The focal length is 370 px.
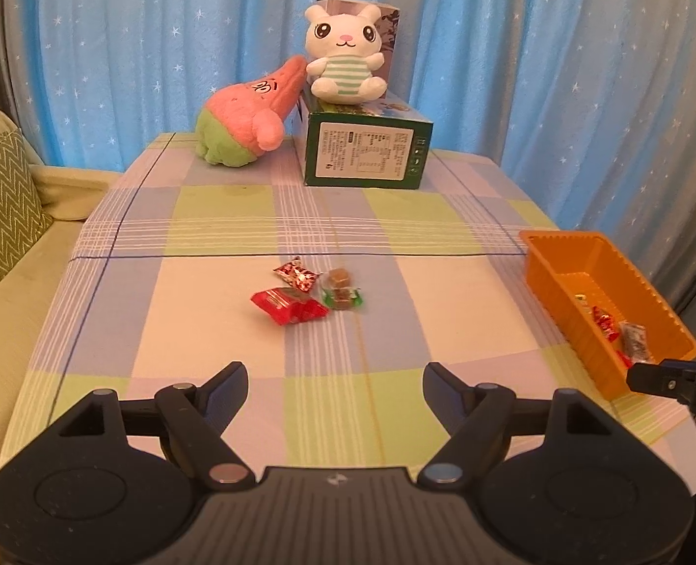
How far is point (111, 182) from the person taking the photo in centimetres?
89.1

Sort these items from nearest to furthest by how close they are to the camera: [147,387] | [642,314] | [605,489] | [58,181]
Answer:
[605,489], [147,387], [642,314], [58,181]

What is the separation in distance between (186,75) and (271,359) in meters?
0.843

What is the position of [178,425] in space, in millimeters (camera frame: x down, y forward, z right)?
(34, 74, -39)

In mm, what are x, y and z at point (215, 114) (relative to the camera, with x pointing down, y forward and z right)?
(-285, 547, -223)

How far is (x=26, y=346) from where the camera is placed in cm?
59.8

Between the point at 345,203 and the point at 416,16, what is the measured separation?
0.488 meters

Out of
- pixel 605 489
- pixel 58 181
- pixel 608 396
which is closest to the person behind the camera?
pixel 605 489

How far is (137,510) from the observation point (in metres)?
0.045

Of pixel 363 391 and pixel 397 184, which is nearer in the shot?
pixel 363 391

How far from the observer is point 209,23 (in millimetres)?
687

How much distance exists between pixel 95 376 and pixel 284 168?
18.37 inches

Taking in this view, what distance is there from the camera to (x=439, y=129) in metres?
0.906

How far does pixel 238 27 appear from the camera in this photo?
720mm

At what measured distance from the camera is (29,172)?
80.2 cm

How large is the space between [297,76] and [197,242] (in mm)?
368

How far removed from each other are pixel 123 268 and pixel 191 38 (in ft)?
2.279

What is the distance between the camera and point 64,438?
5.8cm

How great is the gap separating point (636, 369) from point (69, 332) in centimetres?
51.1

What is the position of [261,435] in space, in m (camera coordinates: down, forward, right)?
(0.127, 0.279, -0.071)

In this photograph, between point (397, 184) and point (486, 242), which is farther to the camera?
point (397, 184)

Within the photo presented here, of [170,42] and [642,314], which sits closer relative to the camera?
[642,314]

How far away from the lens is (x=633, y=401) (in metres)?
0.342
